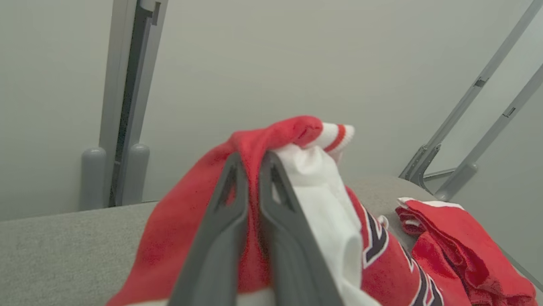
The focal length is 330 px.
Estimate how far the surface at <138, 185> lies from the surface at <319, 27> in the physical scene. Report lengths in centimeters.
I get 47.2 centimeters.

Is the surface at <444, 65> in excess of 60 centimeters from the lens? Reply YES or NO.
YES

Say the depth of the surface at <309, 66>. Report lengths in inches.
26.1 inches or so.

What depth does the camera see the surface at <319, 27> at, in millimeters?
Estimated at 610 millimeters.

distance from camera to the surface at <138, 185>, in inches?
The surface at <138, 185> sits about 25.7 inches away.

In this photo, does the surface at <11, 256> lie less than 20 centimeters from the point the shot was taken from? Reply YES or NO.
NO

